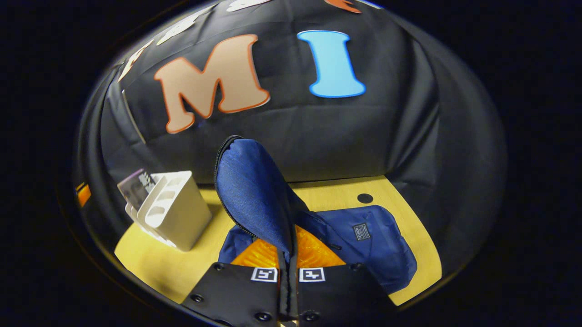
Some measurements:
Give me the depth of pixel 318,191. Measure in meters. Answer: 0.498 m, roughly.
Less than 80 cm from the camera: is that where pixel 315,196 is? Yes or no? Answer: yes
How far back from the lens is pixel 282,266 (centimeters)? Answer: The depth is 7.0 cm.
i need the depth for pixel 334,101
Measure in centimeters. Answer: About 34.2 cm.
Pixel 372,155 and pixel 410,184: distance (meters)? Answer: 0.291 m
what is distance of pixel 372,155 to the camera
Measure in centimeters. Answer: I'd say 45.9 cm.
